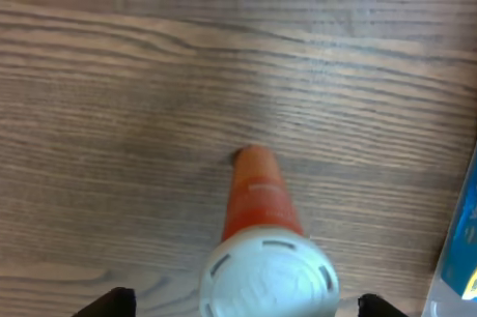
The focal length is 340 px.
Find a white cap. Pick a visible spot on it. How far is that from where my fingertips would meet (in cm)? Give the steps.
Where the fingertips would meet: pixel (242, 306), depth ≈ 9.5 cm
White cap: pixel (267, 290), depth ≈ 8.0 cm
Forward = object depth - fingertip depth = 8.0 - 9.5 = -1.5 cm
Right of the fingertips ≈ 0.6 cm
Down from the fingertips ≈ -0.9 cm
Straight-line distance = √(forward² + right² + down²) = √((-1.5)² + 0.6² + (-0.9)²) = 1.8 cm
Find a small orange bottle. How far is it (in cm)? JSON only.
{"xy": [263, 249], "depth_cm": 7.8}
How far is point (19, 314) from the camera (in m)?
0.245
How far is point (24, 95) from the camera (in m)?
0.200
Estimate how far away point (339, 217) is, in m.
0.220
